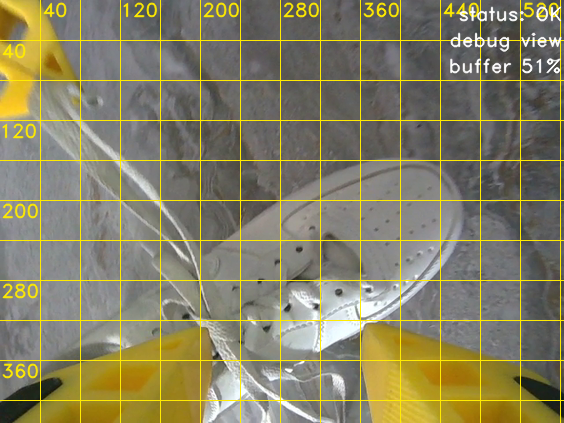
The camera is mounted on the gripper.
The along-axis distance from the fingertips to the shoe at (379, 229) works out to 3.5 inches.
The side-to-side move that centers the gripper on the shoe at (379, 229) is 1.9 inches right.
